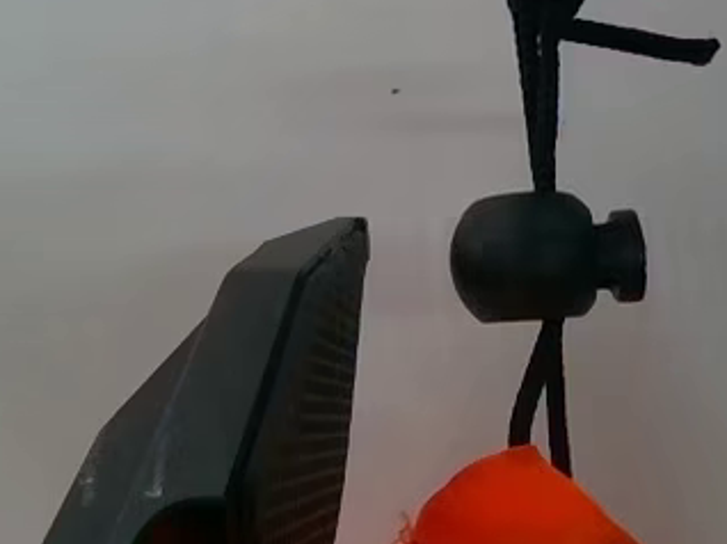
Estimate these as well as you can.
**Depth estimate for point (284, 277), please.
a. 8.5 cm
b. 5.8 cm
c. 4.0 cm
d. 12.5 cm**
a. 8.5 cm

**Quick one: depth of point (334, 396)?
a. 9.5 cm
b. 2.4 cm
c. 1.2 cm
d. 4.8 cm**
a. 9.5 cm

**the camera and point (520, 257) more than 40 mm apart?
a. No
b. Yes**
b. Yes

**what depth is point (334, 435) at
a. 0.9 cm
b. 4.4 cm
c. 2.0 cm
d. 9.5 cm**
d. 9.5 cm

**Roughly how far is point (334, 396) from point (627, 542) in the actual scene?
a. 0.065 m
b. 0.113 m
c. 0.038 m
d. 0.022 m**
c. 0.038 m

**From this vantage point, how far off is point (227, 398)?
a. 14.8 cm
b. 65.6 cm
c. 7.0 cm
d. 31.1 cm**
c. 7.0 cm

